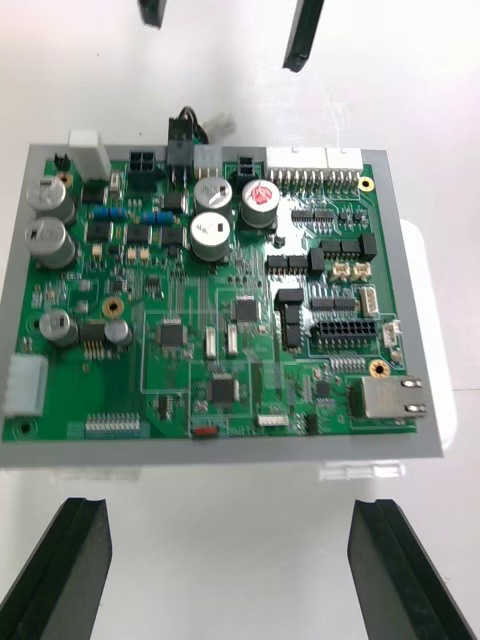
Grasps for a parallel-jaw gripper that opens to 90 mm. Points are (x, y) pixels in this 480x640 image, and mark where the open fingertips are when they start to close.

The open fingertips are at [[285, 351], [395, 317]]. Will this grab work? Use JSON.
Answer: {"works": true}

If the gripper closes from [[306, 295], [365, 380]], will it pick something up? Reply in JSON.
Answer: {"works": false, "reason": "blocked"}

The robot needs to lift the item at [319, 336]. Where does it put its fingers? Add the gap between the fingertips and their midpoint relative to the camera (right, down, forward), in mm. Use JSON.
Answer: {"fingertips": [[340, 310], [341, 358]], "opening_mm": 23, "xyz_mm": [48, 6, 176]}

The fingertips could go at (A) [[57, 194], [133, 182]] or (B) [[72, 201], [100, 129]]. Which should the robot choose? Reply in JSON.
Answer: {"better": "B", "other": "slips"}

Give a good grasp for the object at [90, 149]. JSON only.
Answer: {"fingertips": [[56, 172], [131, 164]]}

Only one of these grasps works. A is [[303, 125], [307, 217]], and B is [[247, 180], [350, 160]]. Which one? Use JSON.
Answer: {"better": "A", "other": "finger_hits_object"}

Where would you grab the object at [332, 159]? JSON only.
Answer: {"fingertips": [[302, 144], [309, 194]]}

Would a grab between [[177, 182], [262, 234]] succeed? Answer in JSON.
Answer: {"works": false, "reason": "blocked"}

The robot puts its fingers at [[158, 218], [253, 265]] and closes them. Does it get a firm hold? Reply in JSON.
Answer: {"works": true}

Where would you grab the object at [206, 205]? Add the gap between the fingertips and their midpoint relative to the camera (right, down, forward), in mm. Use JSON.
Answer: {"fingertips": [[196, 171], [217, 285]], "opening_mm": 64, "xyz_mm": [-13, -46, 188]}

